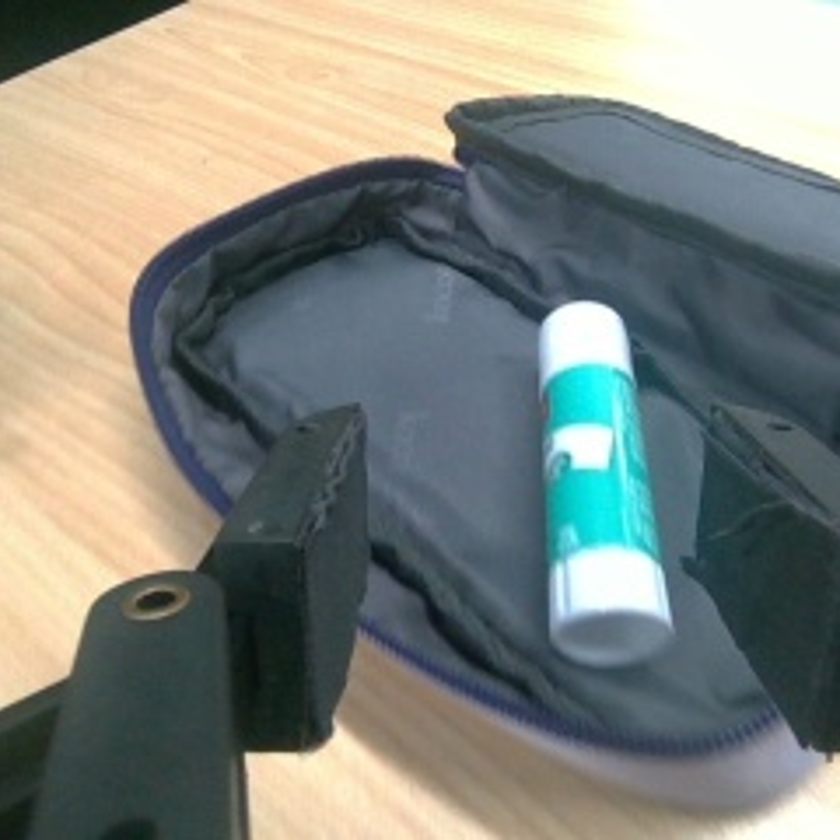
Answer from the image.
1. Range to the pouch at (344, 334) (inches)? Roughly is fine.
roughly 10 in
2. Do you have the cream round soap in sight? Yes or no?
no
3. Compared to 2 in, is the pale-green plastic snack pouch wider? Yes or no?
not in the image
